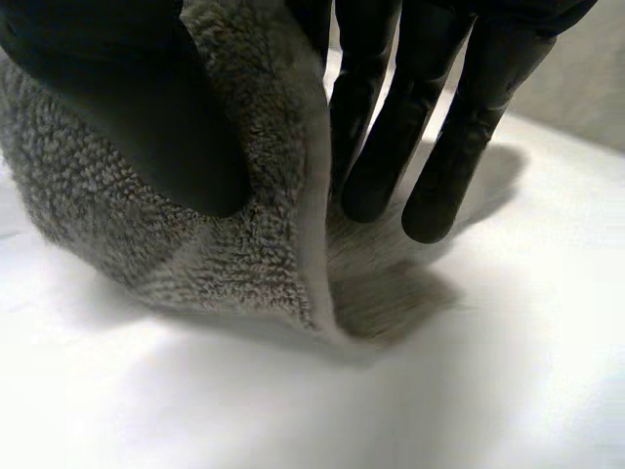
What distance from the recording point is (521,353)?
16.4 centimetres

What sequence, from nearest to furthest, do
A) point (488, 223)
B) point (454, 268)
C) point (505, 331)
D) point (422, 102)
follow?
point (422, 102) → point (505, 331) → point (454, 268) → point (488, 223)

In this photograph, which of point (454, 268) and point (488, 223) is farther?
point (488, 223)

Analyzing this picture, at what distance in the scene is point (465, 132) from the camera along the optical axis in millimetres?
118

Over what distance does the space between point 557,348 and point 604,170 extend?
14.14 inches

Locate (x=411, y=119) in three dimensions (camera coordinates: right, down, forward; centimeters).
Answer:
(3.4, -3.7, 12.9)

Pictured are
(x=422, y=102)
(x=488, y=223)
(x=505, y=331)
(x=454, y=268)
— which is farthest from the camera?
(x=488, y=223)

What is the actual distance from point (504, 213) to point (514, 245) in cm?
4.3

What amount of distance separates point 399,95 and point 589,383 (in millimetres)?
139

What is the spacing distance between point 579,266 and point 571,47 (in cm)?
46.6

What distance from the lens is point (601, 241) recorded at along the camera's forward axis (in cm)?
26.4

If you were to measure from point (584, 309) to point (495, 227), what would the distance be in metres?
0.074

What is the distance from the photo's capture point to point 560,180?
36.2cm

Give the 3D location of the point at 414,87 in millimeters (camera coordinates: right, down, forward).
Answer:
(35, -47, 125)

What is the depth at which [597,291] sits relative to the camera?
21.2cm

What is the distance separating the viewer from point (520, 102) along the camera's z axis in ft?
1.993

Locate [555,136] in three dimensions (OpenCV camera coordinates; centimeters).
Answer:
(34.9, -13.5, 54.0)

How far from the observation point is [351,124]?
139mm

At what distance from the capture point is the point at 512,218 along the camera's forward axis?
0.269m

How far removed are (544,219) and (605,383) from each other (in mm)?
148

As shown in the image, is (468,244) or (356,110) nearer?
(356,110)

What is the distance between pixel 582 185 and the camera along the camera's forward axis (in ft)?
1.184
